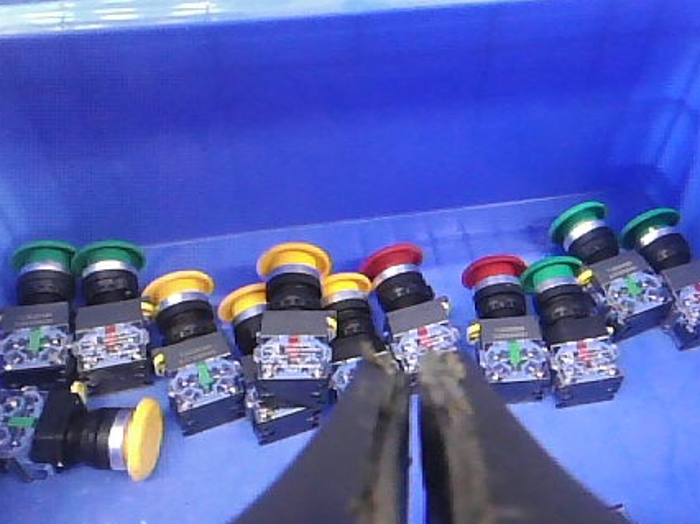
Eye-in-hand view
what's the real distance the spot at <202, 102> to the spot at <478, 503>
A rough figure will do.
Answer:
14 in.
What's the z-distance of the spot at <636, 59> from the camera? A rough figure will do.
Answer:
17 in.
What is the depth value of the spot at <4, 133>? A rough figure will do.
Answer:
16 in.
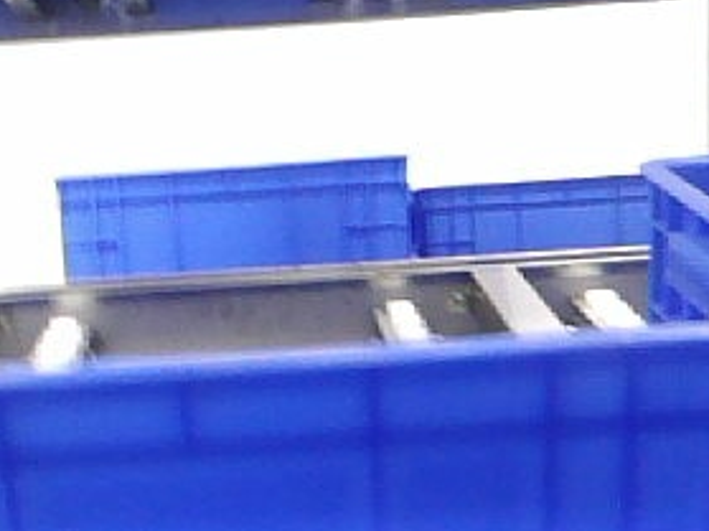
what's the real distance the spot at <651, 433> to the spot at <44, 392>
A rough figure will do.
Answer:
9 in.
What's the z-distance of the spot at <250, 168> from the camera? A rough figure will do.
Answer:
61 in.
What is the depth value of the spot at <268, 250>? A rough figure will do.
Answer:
61 in.
